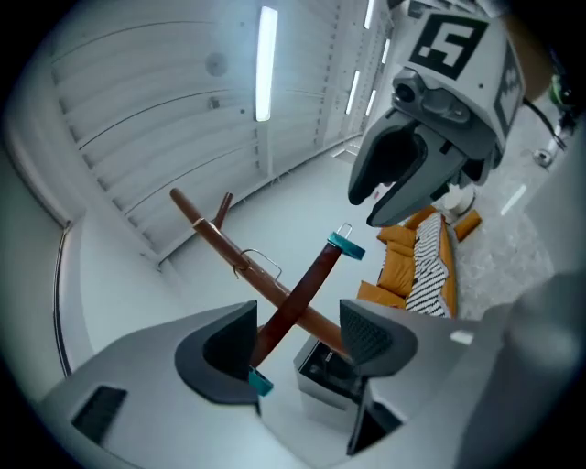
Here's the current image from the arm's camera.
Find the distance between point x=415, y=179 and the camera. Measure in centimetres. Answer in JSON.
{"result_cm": 8.2}
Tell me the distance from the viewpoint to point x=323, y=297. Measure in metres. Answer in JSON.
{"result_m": 1.283}
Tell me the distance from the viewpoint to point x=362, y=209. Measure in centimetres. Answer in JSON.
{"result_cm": 209.4}
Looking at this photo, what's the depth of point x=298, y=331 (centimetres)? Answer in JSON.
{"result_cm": 108.5}
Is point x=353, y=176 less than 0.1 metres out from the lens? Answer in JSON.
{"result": false}
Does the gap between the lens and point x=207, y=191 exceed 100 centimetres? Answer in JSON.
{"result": true}
